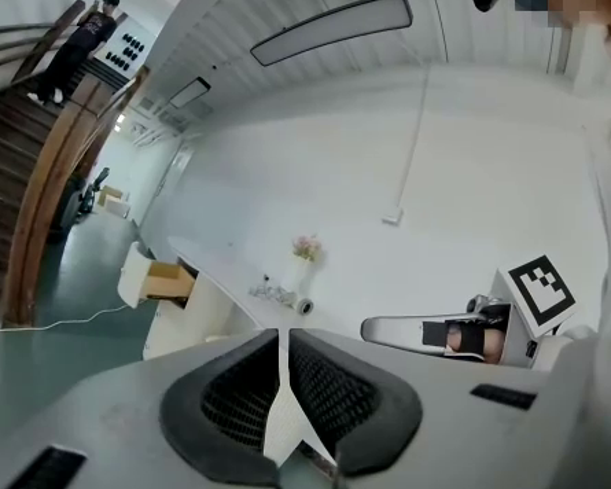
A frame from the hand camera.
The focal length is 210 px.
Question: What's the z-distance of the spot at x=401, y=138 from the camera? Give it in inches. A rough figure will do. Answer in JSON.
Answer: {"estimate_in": 43}

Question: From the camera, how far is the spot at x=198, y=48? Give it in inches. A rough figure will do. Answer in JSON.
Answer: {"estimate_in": 61}

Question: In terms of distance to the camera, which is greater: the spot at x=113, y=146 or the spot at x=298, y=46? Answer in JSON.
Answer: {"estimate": "spot at x=113, y=146"}

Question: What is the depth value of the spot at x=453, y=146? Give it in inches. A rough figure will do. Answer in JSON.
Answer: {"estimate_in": 37}

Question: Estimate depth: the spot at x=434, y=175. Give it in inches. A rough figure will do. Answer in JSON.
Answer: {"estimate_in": 38}

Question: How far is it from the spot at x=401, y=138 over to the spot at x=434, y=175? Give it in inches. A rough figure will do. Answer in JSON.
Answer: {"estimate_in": 13}

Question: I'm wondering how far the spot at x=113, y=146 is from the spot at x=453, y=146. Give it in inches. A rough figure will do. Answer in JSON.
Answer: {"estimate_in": 245}

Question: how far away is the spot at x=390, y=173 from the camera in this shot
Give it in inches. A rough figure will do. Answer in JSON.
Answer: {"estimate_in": 43}

